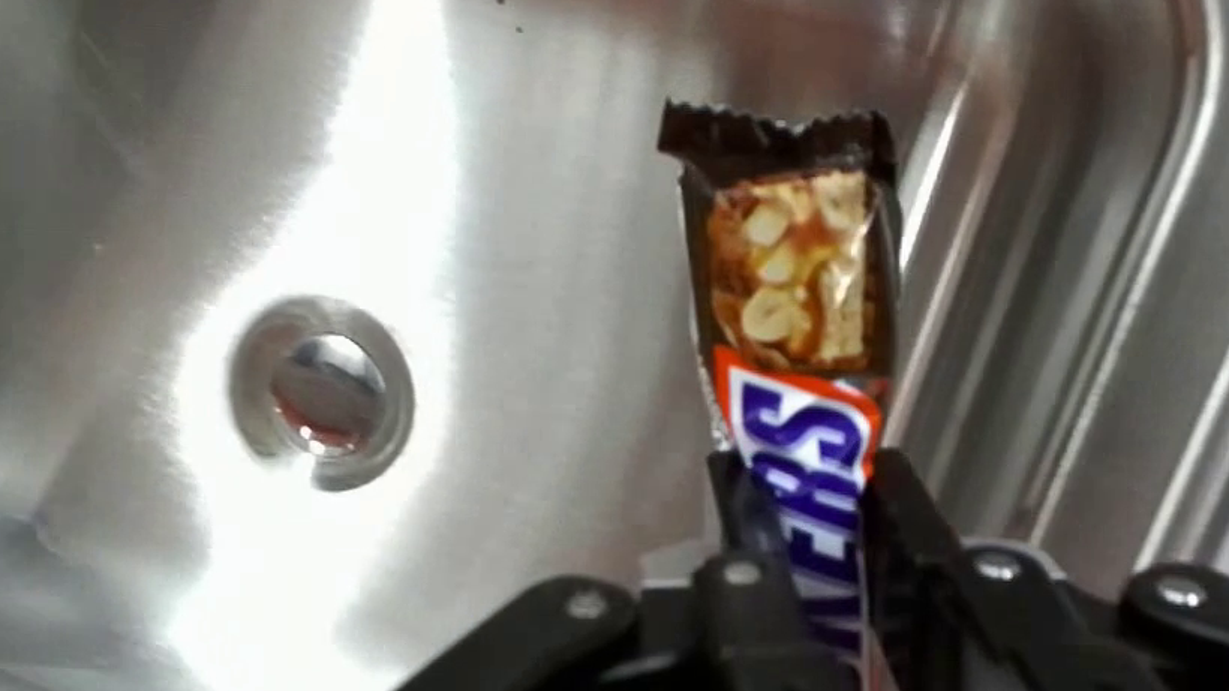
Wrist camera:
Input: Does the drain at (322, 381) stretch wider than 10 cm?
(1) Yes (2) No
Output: (2) No
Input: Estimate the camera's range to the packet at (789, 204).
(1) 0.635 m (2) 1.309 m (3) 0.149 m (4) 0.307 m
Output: (3) 0.149 m
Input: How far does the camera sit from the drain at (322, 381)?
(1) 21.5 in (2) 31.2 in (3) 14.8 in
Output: (3) 14.8 in
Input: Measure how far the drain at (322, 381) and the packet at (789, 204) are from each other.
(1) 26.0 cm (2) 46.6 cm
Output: (1) 26.0 cm
